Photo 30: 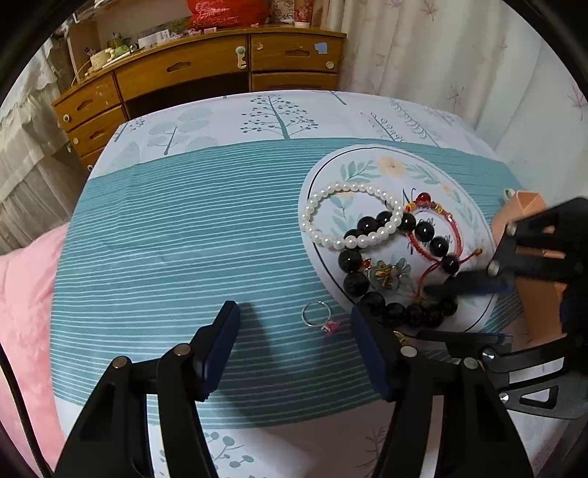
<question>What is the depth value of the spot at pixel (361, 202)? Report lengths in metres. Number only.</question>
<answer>0.171</answer>
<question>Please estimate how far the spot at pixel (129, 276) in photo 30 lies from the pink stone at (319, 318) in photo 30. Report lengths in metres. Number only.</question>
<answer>0.132</answer>
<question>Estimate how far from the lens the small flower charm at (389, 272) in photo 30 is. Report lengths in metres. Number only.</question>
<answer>0.137</answer>
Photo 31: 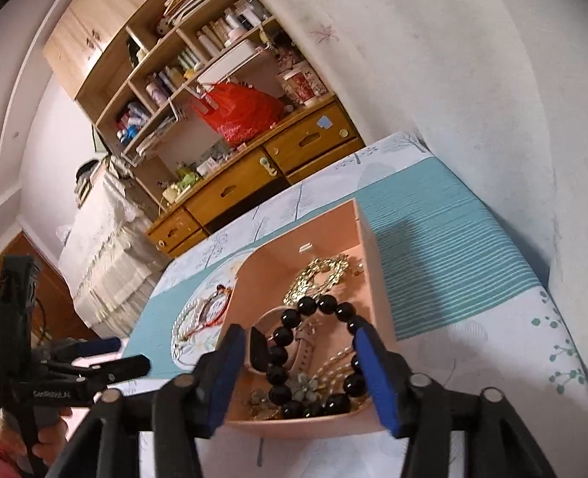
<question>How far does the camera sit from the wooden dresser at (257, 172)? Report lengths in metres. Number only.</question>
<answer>1.042</answer>
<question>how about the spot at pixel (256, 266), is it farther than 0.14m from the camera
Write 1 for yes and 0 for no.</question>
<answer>1</answer>
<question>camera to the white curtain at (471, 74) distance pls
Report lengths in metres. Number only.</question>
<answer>0.125</answer>
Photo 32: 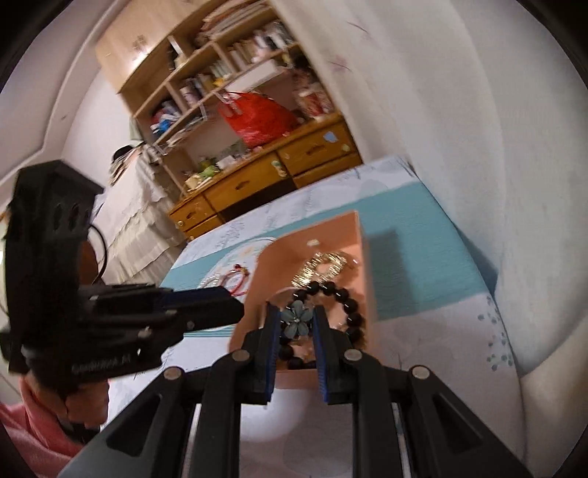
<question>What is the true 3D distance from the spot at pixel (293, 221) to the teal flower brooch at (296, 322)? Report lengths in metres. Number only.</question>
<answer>0.310</answer>
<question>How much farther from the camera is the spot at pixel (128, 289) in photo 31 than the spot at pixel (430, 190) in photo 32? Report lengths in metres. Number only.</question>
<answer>1.119</answer>
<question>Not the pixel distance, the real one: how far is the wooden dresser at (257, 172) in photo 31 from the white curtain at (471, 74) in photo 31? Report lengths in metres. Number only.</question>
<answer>0.968</answer>
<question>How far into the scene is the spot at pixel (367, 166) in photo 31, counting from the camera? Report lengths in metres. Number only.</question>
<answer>0.380</answer>
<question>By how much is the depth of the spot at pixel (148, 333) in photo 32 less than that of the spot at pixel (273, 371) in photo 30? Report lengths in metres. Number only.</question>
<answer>0.025</answer>
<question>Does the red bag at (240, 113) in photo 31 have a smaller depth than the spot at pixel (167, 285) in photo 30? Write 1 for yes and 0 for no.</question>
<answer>0</answer>
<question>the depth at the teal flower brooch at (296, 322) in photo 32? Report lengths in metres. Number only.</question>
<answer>0.120</answer>
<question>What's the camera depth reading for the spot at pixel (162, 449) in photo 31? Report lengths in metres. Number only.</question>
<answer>0.042</answer>
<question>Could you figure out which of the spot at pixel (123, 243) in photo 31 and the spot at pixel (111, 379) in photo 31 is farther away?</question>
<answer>spot at pixel (123, 243) in photo 31</answer>
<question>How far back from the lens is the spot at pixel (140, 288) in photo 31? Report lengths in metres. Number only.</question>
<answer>1.383</answer>
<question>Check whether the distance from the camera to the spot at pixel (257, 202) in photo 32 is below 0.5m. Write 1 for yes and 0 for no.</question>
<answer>0</answer>
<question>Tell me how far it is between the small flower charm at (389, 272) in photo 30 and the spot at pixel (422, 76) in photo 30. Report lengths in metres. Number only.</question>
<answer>0.605</answer>
